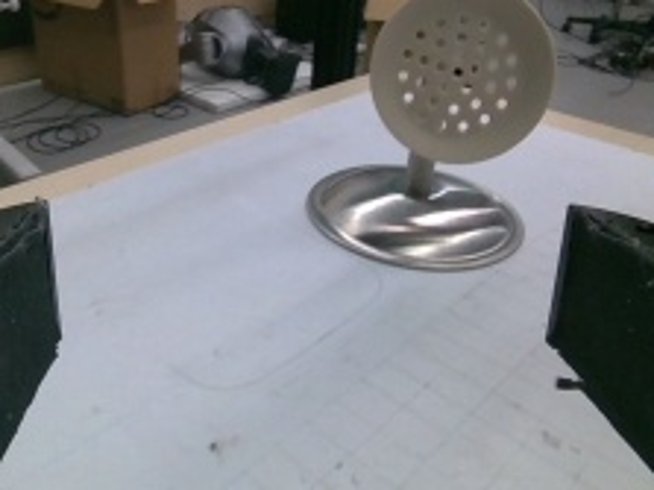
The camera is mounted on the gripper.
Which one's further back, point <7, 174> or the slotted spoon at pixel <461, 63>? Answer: Point <7, 174>
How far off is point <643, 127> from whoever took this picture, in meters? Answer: Around 2.656 meters
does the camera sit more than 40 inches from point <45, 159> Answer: Yep
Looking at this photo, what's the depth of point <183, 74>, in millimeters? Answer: Around 2566 millimeters
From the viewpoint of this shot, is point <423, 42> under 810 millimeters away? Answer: Yep
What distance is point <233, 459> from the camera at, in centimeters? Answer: Around 26.7 centimeters
